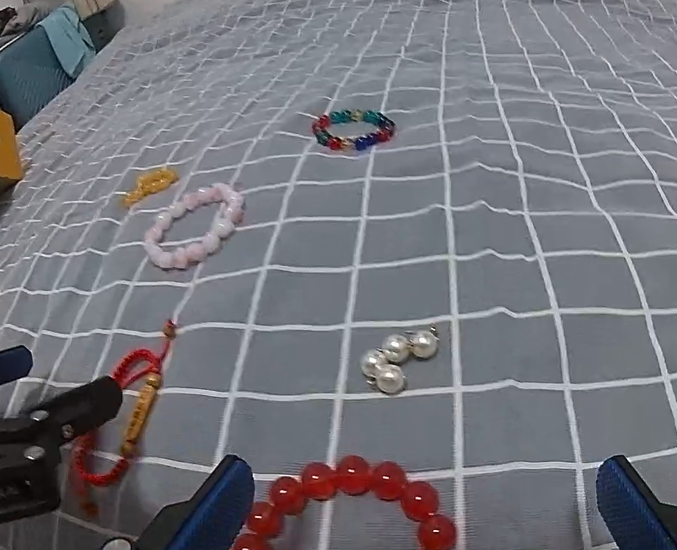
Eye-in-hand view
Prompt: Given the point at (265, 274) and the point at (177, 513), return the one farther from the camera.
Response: point at (265, 274)

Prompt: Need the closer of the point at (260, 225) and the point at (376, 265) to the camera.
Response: point at (376, 265)

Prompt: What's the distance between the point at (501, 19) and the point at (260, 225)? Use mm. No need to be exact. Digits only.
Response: 567

